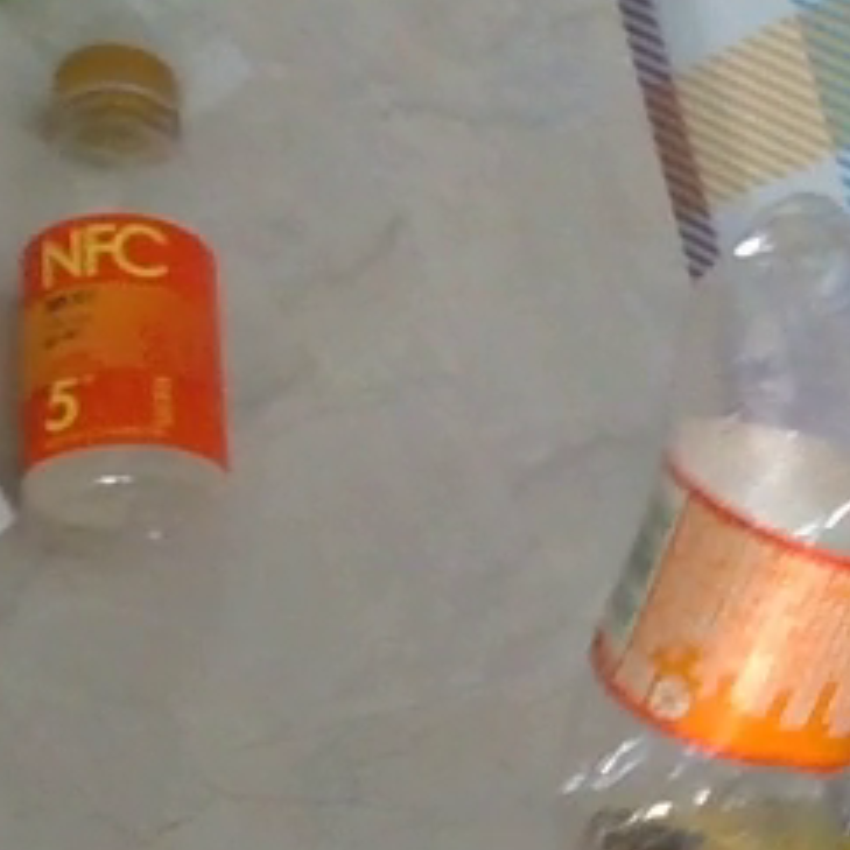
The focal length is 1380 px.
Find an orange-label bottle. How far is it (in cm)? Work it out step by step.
Pixel: (120, 281)
Endpoints: (21, 341), (217, 338)
Size in the image = √((217 - 21)² + (341 - 338)²) = 196 px
Actual size ≈ 5.5 cm
Distance = focal length · actual size / size in the image = 1380 · 5.5 / 196 = 38.7 cm
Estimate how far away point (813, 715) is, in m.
0.230
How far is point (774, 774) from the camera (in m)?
0.237
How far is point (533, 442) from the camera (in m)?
0.624
